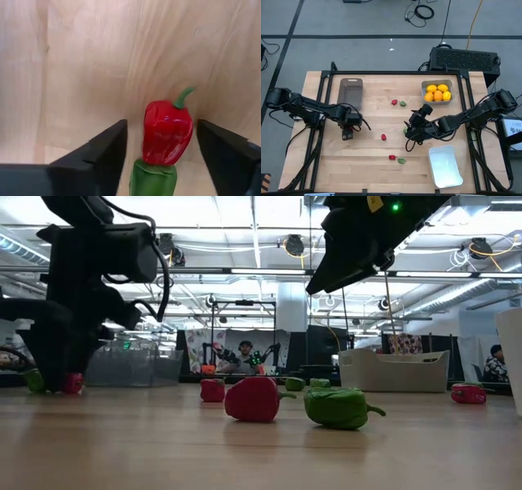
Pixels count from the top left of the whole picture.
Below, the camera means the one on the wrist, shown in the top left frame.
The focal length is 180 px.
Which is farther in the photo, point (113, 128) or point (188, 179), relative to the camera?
point (188, 179)

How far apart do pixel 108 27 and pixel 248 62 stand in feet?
0.265

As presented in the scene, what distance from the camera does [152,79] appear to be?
0.337ft

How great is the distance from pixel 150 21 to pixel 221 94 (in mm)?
60

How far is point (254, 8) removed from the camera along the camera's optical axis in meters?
0.086

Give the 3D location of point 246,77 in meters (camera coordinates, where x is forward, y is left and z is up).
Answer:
(0.098, -0.068, 0.012)

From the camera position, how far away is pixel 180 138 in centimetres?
9.0

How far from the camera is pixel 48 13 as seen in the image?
0.096m

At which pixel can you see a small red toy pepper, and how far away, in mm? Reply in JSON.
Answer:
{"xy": [167, 132], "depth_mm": 90}

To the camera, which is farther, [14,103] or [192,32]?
[14,103]

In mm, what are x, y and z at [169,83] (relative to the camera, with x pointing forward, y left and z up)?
(103, -23, 9)

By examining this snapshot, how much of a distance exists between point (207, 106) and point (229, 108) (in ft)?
0.046

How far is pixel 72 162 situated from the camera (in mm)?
60

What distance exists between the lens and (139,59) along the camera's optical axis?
0.327ft

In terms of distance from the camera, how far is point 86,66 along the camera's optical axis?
10.4cm

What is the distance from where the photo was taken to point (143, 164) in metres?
0.103

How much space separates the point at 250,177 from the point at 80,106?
93 millimetres
